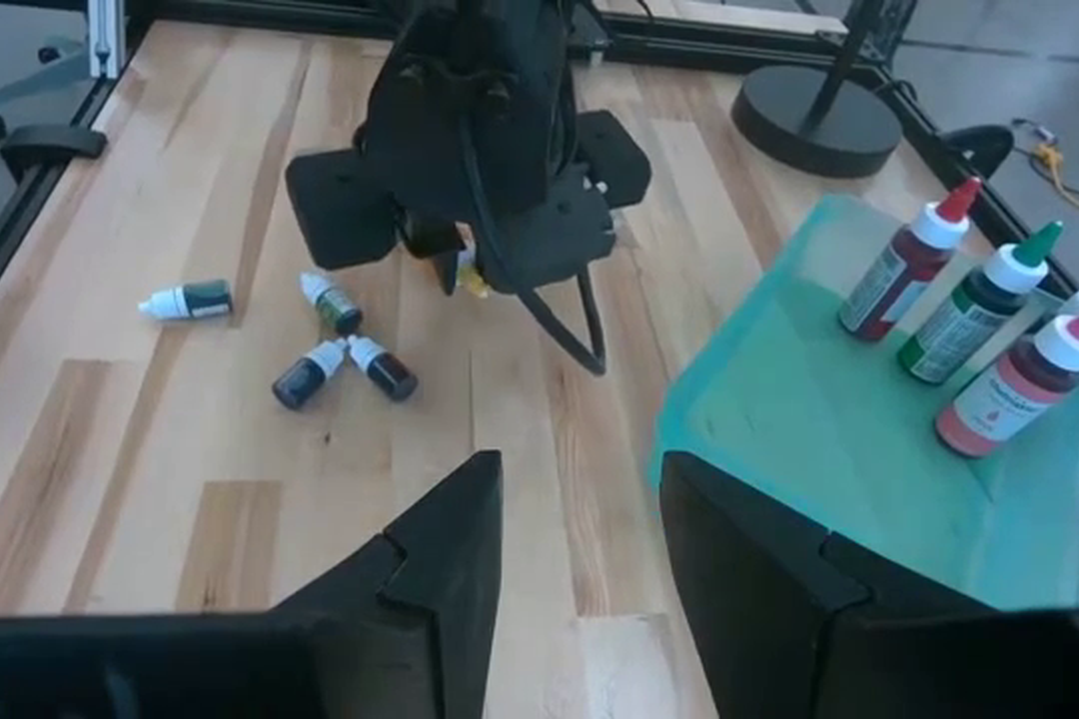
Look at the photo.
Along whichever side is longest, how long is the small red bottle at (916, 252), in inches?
around 4.7 in
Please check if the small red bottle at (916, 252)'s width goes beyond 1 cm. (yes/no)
yes
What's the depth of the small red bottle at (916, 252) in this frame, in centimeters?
around 38.8 cm
